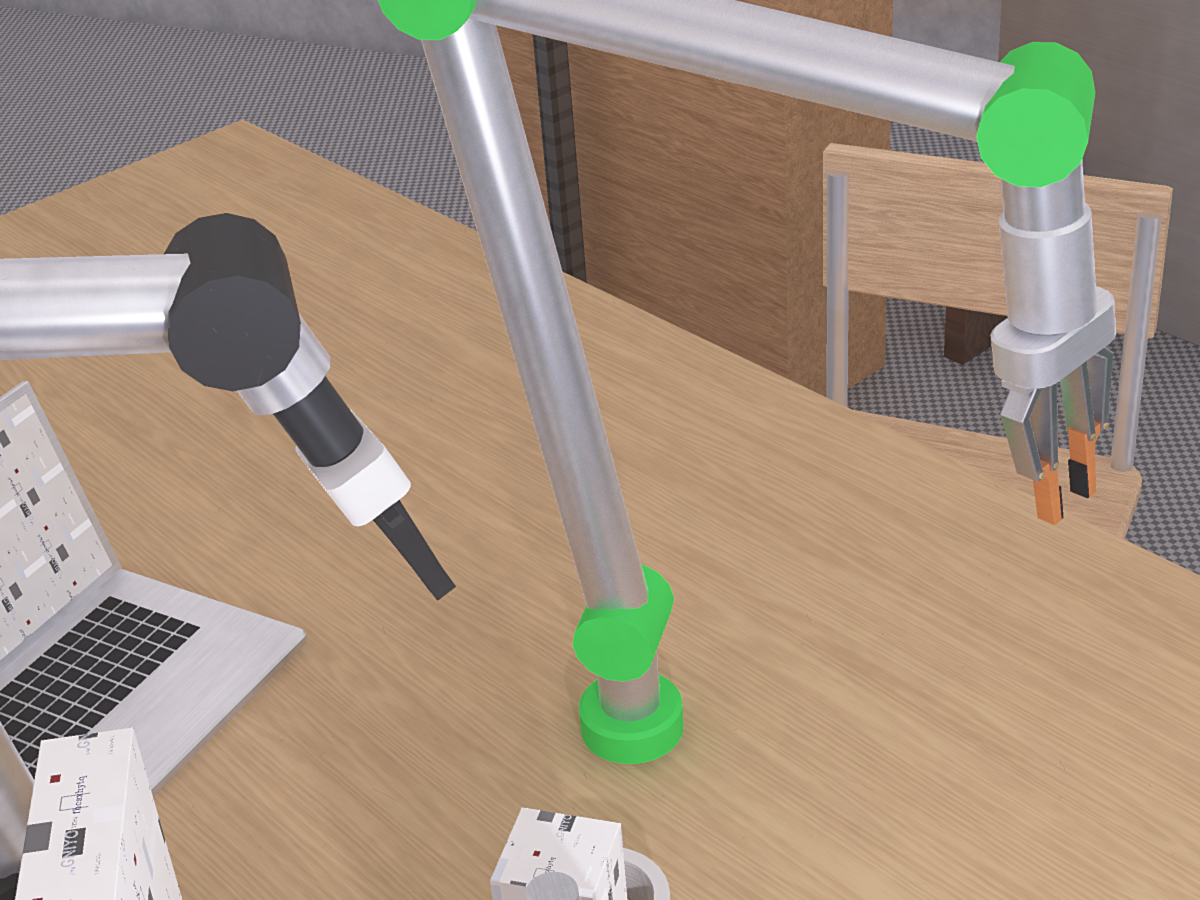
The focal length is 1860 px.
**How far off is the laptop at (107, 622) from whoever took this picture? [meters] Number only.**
1.74

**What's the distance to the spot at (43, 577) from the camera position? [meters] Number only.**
1.74

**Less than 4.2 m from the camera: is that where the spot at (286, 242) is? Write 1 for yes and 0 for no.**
1

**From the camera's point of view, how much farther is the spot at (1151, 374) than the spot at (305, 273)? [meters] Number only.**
1.06

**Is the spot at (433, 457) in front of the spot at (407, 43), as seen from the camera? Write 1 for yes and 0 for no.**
1

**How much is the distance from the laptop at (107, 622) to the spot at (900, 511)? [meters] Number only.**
0.77

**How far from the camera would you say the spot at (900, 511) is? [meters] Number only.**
1.82

